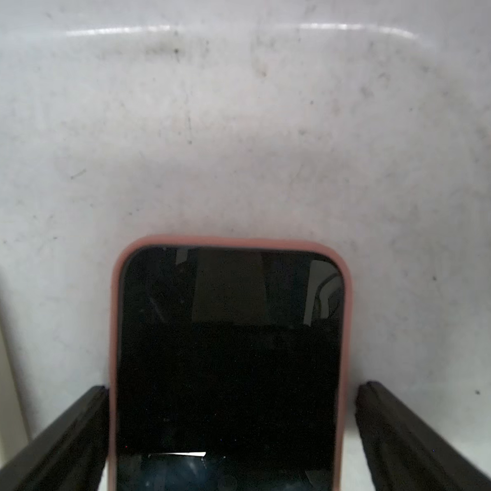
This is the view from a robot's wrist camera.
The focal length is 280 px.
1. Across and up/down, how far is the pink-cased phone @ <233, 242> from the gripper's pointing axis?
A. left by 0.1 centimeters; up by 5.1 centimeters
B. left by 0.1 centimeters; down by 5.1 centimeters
A. left by 0.1 centimeters; up by 5.1 centimeters
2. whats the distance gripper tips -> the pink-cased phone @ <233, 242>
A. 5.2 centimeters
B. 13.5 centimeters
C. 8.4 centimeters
A. 5.2 centimeters
